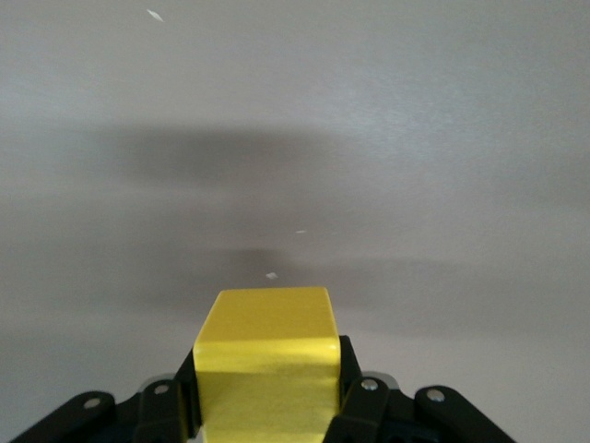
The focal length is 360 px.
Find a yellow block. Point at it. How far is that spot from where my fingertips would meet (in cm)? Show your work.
Where the fingertips would meet: at (273, 352), depth ≈ 16.4 cm
Yellow block: at (267, 348), depth ≈ 12.4 cm
Forward = object depth - fingertip depth = 12.4 - 16.4 = -4.0 cm
Right of the fingertips ≈ 0.1 cm
Down from the fingertips ≈ -1.6 cm
Total distance = sqrt(forward^2 + right^2 + down^2) = sqrt((-4.0)^2 + 0.1^2 + (-1.6)^2) = 4.3 cm
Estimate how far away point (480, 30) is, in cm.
20.4
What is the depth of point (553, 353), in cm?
25.0
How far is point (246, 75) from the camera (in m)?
0.215
